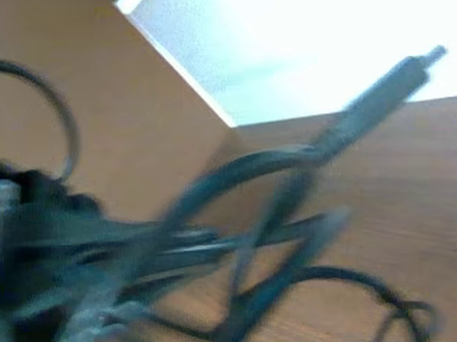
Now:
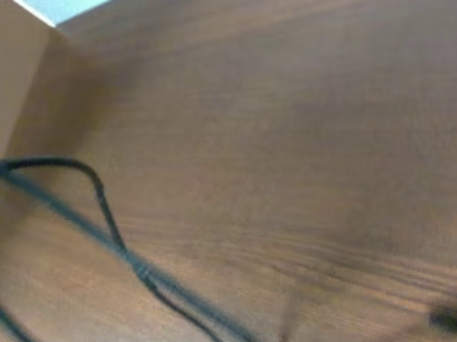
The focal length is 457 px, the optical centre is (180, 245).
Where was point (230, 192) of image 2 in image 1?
[398, 325]
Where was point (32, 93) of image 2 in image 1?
[199, 179]
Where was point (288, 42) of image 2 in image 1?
out of view
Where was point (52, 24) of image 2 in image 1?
[232, 125]
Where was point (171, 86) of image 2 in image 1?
[347, 209]
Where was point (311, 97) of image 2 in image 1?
out of view
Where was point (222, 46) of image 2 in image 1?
[407, 187]
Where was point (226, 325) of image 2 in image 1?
out of view
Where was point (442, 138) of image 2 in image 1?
out of view
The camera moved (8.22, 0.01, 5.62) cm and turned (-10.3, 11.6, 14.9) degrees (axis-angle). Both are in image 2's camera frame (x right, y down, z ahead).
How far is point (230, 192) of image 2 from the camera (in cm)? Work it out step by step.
Same point in image 1: (398, 325)
Lens distortion: small
With the camera's turn undone = (398, 325) rotated by (10.3, -11.6, -14.9) degrees = (295, 197)
Disparity in x = 295 - 230 = 65 px
Pixels from centre = 295 - 180 = 115 px
Depth = (focal length · move right - pixels from centre · move ahead) / disparity = (457 · 8.22 - 115 · 5.62) / 65 = (3756.54 - 646.3) / 65 = 3110.24 / 65 = 47.8 cm
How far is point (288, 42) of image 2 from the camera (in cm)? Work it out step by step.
Same point in image 1: out of view, so can't triangulate
Depth ≈ 47.6 cm
